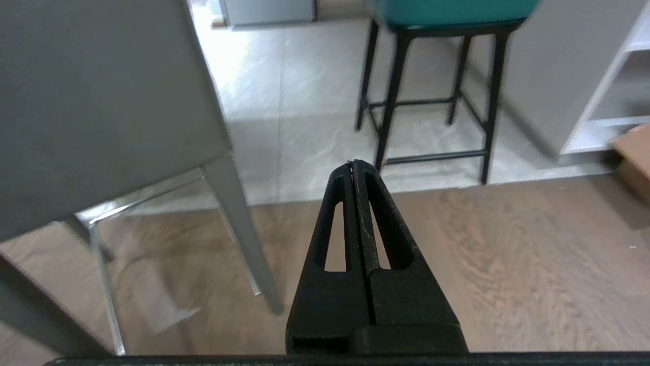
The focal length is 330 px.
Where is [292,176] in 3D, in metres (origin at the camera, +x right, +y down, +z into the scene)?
(-0.124, -0.033, 1.223)

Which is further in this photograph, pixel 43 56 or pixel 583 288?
pixel 583 288

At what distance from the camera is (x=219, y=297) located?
90.5 cm

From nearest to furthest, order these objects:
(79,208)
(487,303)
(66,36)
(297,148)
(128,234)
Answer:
(66,36) → (79,208) → (487,303) → (128,234) → (297,148)

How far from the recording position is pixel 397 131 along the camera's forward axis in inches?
54.89

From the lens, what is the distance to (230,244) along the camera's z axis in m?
1.020

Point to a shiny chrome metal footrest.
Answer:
(148, 195)

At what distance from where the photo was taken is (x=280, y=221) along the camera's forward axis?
3.537ft

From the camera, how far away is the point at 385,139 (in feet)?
3.342

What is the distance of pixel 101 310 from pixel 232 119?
0.907 meters

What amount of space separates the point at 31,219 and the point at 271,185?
819 mm

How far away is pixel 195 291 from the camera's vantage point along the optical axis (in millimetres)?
920

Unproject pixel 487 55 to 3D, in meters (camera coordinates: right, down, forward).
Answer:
(0.741, -0.595, 1.490)

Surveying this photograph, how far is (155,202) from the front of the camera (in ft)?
3.811

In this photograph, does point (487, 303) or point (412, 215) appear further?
point (412, 215)

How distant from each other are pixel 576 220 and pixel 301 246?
873 mm

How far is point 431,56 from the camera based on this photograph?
189.3 cm

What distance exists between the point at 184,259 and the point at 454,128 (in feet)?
3.796
